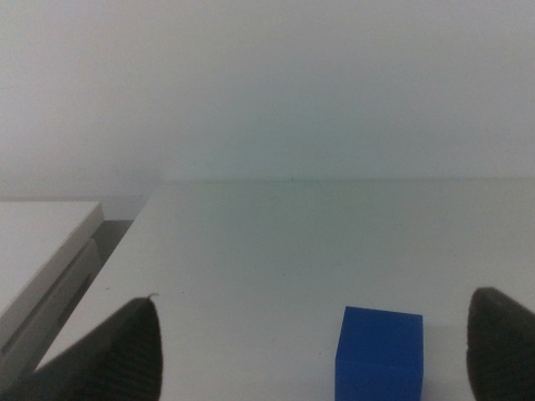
- Left or right: where is the blue cube near (380, 346) relative to the jaws?
- right
- Which vertical adjustment, up or down in the camera picture, aims the jaws straight at the blue cube near (380, 346)?
- down
- Give the along-axis distance from the fingertip plane to the blue cube near (380, 346). Measure in cm.
- roughly 15 cm
